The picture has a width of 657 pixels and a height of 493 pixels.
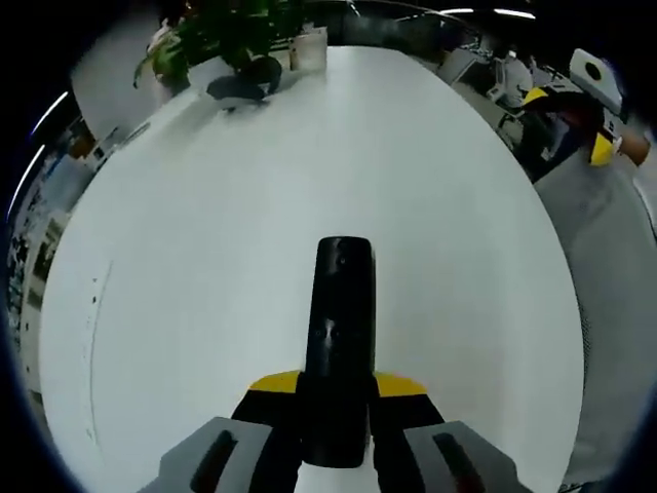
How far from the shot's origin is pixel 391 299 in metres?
0.160

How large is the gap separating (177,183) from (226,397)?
0.279 m

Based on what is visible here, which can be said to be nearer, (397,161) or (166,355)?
(166,355)

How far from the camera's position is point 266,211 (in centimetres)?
19.8

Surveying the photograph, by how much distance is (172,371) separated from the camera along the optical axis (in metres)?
0.131

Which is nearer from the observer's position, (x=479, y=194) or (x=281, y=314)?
(x=281, y=314)

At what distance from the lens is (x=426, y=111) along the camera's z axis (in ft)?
0.981

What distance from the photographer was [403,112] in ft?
0.953

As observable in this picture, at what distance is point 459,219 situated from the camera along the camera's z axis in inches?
7.59

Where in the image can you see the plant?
(231,31)

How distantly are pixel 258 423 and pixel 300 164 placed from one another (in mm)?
238

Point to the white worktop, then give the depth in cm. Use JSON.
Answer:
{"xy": [205, 267], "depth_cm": 17.3}

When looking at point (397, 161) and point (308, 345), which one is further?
point (397, 161)

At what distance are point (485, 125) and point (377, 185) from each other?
339 mm

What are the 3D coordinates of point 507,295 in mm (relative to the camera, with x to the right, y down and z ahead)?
(159, 30, 158)

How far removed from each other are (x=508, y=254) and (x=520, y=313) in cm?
6.4

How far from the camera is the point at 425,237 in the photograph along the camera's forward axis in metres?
0.183

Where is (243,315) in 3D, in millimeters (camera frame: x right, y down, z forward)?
(-74, 41, 155)

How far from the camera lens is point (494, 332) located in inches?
5.69
